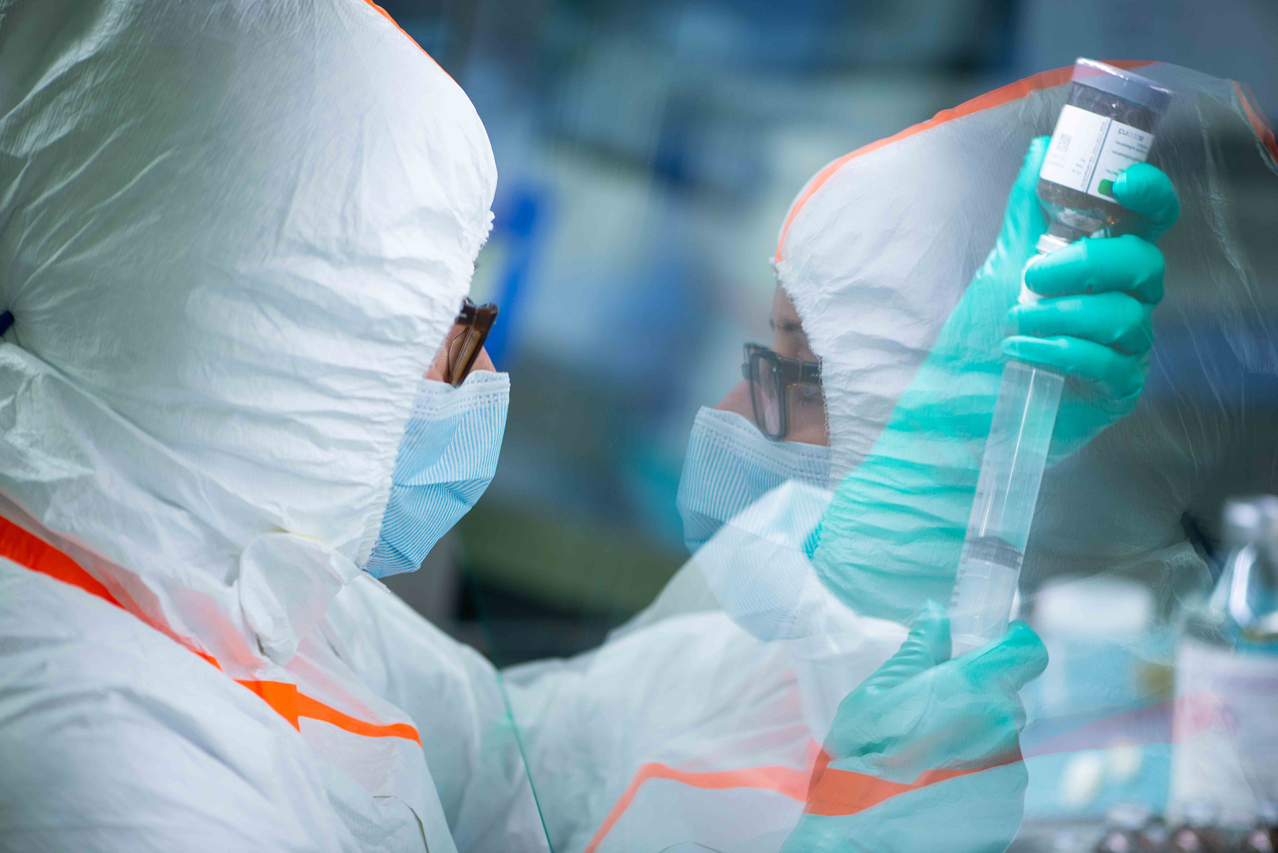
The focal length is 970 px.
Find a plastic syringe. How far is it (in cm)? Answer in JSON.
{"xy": [1004, 503], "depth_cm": 39.4}
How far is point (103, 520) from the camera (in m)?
0.41
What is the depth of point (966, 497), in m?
0.40
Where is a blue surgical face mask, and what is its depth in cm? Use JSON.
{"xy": [441, 466], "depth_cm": 50.6}
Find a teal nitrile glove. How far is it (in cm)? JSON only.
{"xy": [962, 383], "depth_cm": 40.5}
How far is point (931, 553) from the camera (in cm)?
41.0
